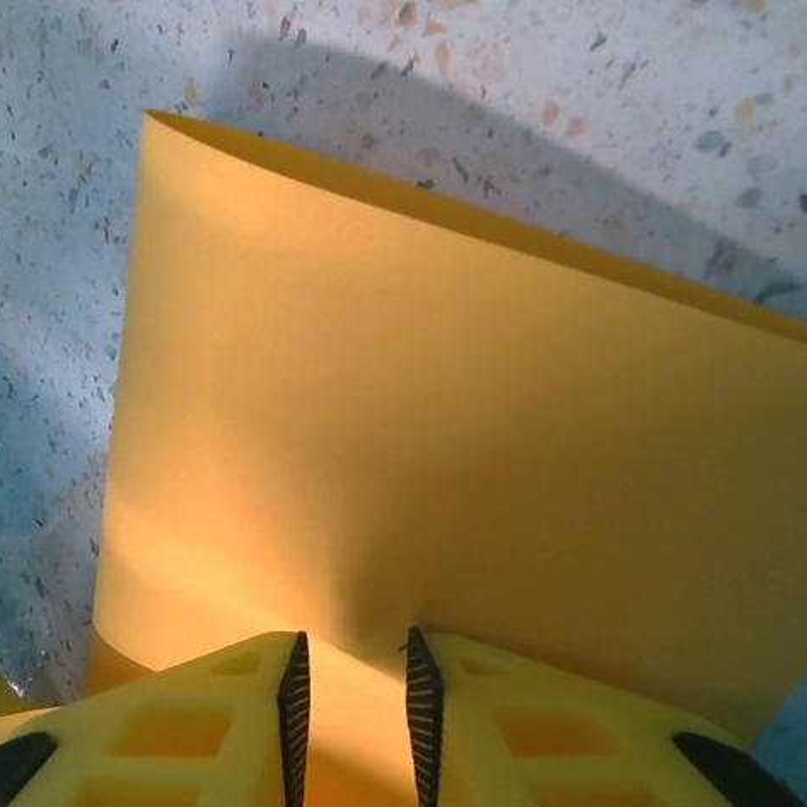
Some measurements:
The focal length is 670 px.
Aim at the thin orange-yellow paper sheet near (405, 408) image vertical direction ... up
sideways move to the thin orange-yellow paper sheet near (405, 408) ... right 0.5 centimeters
